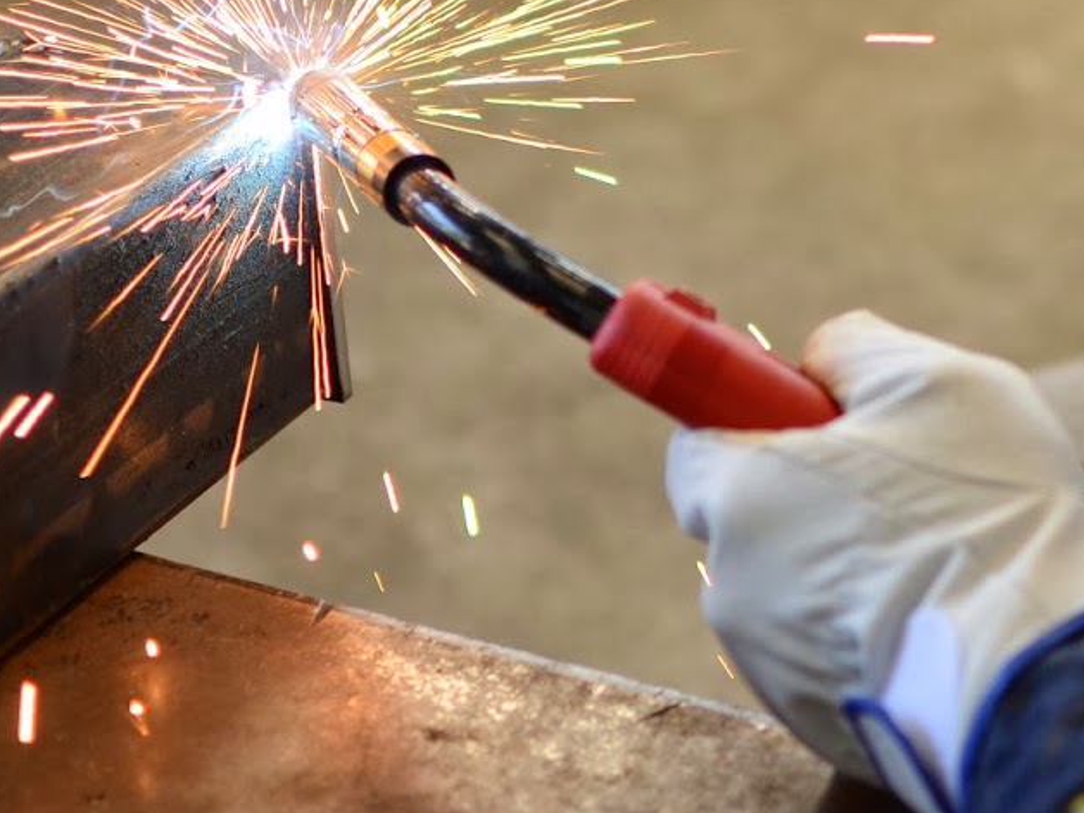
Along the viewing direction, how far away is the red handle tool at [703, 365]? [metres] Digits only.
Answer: 1.23
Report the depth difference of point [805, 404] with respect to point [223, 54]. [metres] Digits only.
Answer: -0.25
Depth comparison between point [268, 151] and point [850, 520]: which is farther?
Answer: point [268, 151]
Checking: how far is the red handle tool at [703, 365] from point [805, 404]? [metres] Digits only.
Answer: 0.03
